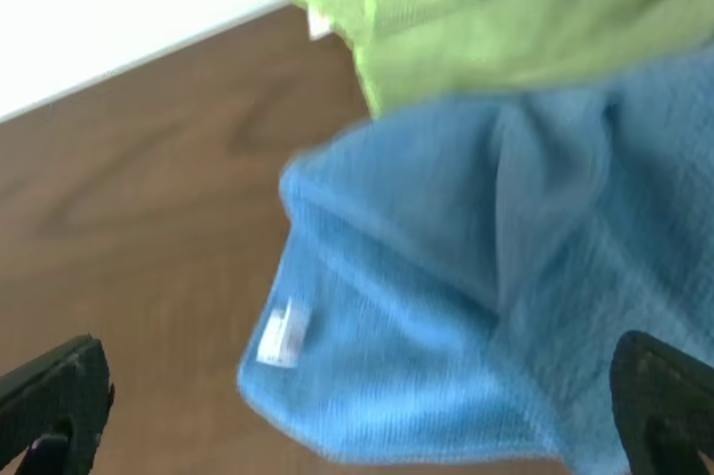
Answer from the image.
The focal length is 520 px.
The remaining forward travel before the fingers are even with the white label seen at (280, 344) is 9.8 cm.
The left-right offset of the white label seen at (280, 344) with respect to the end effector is 3.0 cm left.
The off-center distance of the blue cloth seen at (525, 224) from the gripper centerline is 5.3 cm right.
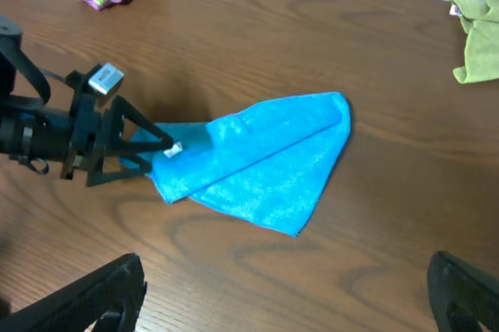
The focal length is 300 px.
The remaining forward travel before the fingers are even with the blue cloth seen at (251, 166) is 31.7 cm.
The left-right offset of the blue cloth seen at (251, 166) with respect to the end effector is 4.4 cm left.
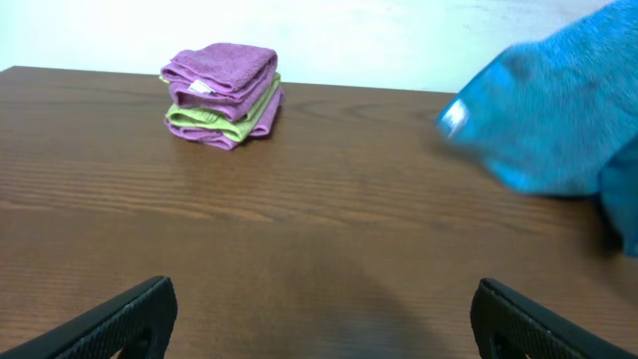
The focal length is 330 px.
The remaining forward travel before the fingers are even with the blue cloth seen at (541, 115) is 24.1 cm.
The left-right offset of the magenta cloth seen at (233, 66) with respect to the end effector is 10.9 cm left.
